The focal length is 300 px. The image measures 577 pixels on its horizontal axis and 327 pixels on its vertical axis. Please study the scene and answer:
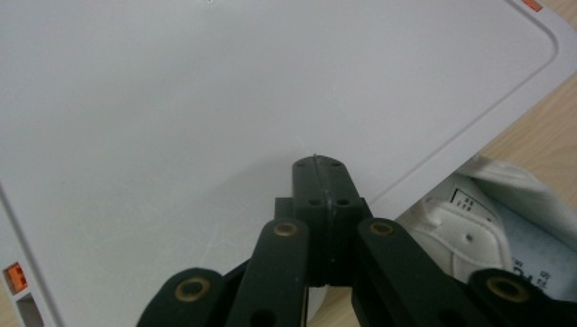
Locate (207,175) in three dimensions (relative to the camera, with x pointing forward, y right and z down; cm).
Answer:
(12.1, -3.3, 0.5)

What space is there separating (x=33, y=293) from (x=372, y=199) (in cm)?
12.6

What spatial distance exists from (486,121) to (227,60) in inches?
4.56

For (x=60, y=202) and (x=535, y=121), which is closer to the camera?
(x=60, y=202)

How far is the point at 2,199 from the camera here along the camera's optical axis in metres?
0.12

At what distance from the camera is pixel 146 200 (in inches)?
4.62

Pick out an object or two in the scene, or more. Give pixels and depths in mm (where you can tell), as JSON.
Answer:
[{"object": "flat grey lid", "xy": [204, 102], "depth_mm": 131}, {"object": "white shoe", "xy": [490, 225]}]

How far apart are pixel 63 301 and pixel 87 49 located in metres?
0.11

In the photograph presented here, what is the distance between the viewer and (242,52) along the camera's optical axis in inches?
5.48

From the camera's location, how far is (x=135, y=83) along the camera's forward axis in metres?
0.14

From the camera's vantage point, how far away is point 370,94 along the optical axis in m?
0.13

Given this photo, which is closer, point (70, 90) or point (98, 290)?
point (98, 290)

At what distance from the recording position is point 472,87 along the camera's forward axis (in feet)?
0.42

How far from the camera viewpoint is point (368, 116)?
12.5 cm

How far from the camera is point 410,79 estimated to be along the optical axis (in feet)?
0.43

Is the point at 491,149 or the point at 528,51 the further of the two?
the point at 491,149

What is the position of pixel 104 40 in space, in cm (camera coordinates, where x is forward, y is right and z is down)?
(14.3, -9.0, -6.0)

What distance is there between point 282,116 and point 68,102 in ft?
0.32
